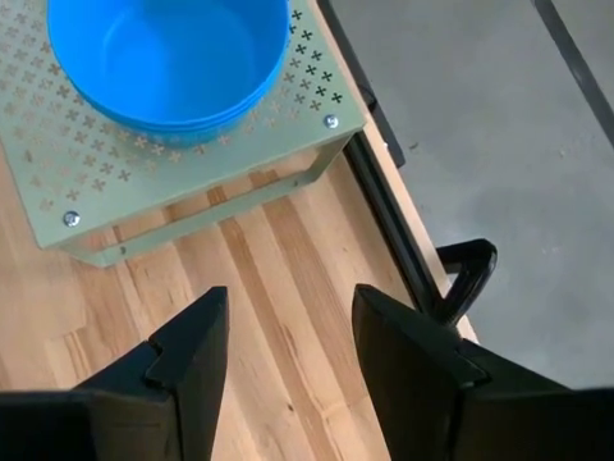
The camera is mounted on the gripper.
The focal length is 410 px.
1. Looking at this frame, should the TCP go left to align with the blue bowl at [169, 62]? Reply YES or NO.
YES
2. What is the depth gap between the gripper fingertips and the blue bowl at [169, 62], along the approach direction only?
roughly 17.0 centimeters
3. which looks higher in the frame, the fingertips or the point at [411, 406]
the fingertips
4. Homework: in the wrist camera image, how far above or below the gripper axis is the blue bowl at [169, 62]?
up: 6.3 centimeters
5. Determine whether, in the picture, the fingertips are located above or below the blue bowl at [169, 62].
below
